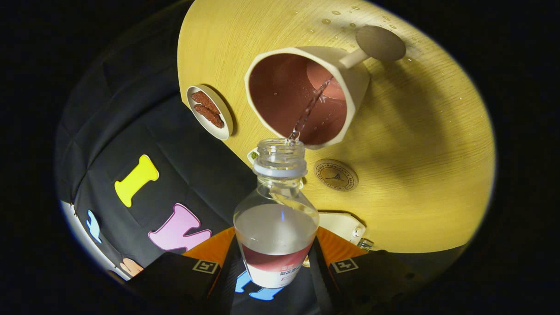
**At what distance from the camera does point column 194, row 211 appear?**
About 0.521 m.

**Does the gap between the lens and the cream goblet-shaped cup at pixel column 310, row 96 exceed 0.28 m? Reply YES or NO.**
NO.

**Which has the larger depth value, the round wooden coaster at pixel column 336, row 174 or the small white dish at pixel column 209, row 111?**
The small white dish.

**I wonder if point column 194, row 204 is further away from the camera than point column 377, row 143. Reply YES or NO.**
YES.

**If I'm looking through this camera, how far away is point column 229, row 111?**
About 0.343 m.

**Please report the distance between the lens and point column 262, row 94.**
About 0.113 m.

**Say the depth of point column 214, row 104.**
About 0.332 m.

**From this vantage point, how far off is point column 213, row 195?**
About 0.569 m.

